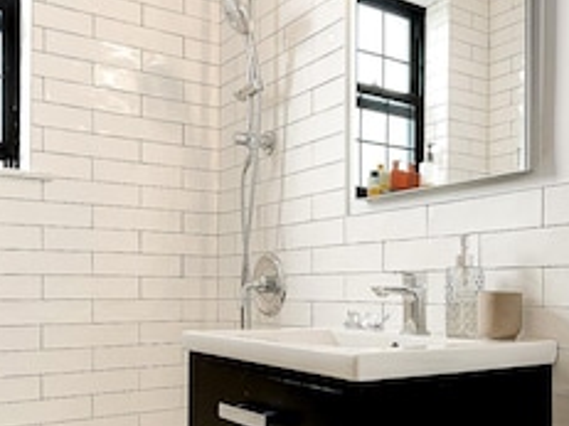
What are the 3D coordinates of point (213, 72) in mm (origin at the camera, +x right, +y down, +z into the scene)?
(-256, -502, 2609)

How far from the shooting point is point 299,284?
204 centimetres

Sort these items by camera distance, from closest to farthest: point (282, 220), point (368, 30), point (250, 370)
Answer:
point (250, 370) → point (368, 30) → point (282, 220)

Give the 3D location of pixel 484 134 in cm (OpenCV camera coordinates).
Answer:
(43, -16, 145)

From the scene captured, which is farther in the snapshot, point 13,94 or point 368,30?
point 13,94

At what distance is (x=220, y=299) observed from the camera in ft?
8.17

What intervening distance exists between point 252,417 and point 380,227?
0.70m

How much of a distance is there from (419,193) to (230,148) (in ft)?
3.46

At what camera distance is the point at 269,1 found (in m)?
2.31

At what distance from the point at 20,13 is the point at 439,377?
1.93 metres

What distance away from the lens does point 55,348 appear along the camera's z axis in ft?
7.26

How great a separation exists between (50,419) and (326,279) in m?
1.03

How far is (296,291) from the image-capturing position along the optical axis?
2044mm

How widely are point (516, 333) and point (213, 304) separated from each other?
144 cm

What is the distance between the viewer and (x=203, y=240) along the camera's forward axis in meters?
2.55

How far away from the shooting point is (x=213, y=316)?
2.49 metres

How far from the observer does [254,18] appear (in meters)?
2.38

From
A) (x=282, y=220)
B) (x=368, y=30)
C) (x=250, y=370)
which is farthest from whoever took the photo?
(x=282, y=220)

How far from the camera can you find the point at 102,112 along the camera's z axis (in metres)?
2.37

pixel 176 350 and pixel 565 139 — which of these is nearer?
pixel 565 139

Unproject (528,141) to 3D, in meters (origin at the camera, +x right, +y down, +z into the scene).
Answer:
(0.48, -0.13, 1.33)

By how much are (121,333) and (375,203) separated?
1.08 metres

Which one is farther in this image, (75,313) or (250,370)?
(75,313)
